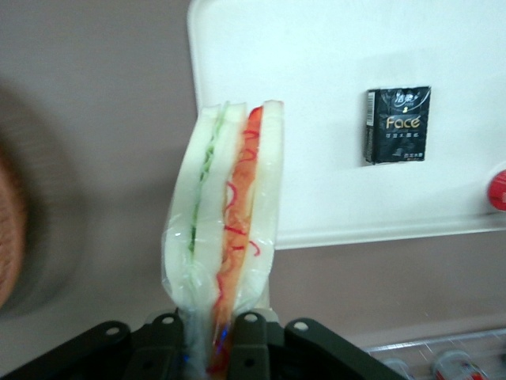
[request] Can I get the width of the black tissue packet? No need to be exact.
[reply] about 57 millimeters
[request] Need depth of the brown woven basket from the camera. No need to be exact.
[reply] about 279 millimeters
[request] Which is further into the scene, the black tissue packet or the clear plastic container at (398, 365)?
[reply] the clear plastic container
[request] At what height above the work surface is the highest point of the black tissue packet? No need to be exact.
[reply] about 30 millimeters
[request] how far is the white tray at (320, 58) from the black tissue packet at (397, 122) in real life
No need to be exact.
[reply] about 97 millimeters
